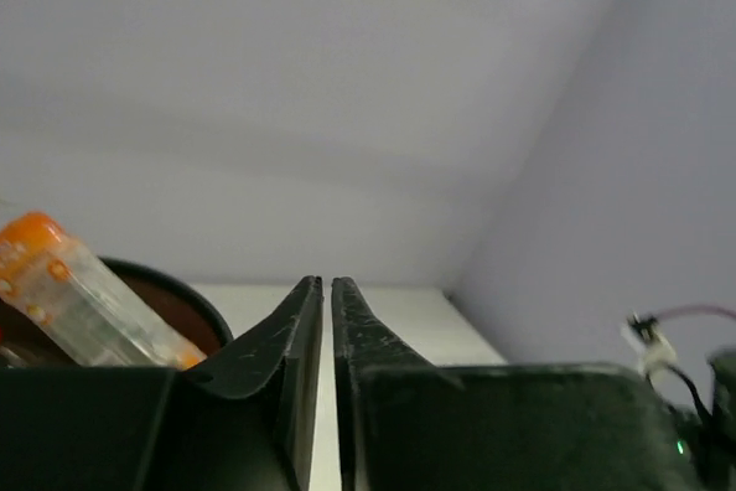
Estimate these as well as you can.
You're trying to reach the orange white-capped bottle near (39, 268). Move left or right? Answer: Left
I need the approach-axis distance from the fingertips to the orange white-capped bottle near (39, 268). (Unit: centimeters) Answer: 9.0 centimeters
